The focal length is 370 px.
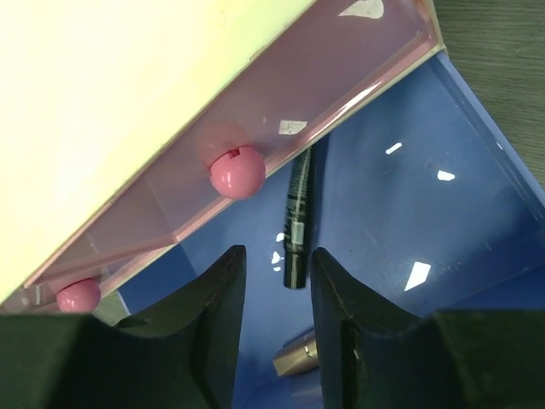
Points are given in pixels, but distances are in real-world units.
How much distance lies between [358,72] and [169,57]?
6.1 cm

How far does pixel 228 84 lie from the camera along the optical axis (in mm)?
82

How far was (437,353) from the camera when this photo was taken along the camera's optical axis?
0.111 ft

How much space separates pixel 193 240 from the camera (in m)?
0.289

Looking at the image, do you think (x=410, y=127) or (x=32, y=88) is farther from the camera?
(x=410, y=127)

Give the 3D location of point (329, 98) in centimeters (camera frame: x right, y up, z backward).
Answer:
(2.0, 3.6, -12.6)

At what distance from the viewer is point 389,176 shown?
0.212 meters

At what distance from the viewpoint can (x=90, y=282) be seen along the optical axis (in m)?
0.180

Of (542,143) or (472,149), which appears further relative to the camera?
(542,143)

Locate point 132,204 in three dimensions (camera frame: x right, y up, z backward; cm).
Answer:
(-4.4, 0.0, -11.8)

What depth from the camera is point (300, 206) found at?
22.0 cm

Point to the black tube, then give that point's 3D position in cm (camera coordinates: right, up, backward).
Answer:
(299, 213), at (1.6, -0.5, -22.1)

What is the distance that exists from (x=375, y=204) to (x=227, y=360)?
148 mm

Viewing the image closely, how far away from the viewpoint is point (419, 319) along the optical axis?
0.074 m

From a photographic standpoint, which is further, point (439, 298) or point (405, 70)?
point (439, 298)

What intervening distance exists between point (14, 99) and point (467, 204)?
20.4cm

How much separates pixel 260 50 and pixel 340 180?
0.155 meters

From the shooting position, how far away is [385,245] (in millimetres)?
217
